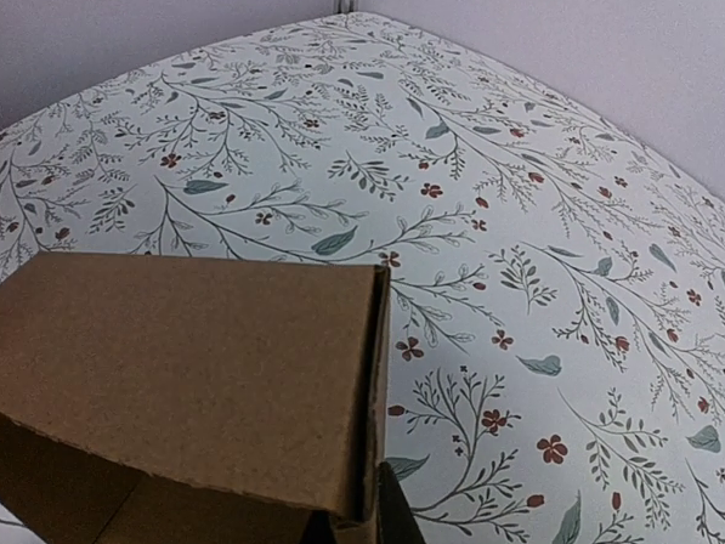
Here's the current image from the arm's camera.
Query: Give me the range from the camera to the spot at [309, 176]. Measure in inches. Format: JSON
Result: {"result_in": 11.8}
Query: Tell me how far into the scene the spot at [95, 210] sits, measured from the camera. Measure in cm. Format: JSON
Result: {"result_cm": 25.9}
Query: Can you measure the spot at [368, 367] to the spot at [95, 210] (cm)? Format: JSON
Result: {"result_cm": 28.2}
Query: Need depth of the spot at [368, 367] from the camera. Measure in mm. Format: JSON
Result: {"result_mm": 67}
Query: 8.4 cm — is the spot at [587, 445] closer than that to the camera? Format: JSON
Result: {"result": false}
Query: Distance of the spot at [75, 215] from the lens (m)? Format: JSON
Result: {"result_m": 0.254}
